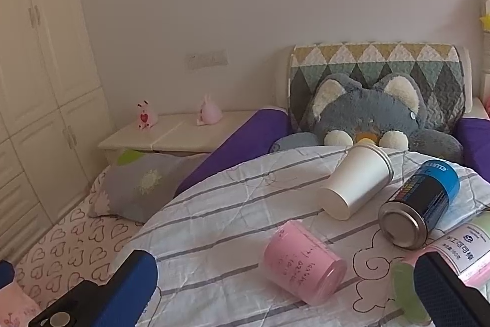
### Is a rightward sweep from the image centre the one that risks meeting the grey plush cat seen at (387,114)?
yes

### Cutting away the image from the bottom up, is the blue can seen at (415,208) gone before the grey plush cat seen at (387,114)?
yes

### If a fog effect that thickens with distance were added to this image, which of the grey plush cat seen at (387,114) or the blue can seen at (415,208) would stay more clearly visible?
the blue can

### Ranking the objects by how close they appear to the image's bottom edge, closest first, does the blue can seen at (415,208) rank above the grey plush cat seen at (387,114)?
yes

